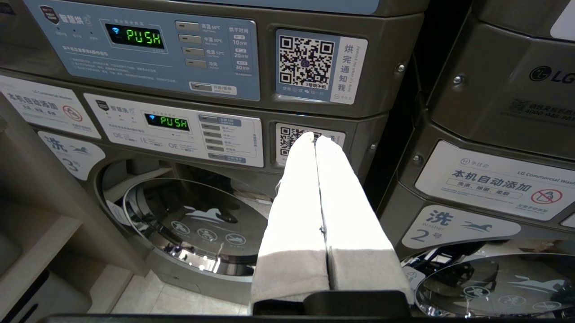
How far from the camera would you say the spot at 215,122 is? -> It's about 422 mm away.
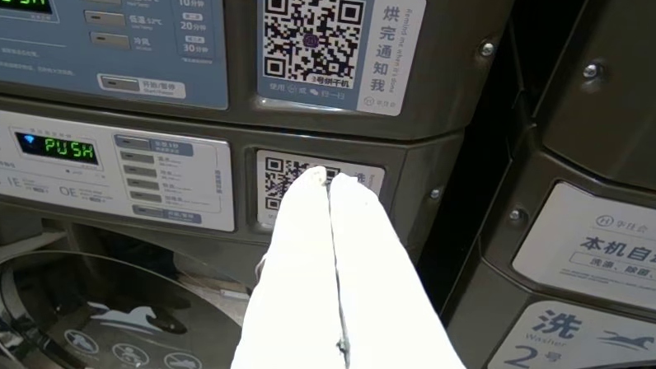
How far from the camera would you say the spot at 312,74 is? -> It's about 363 mm away.
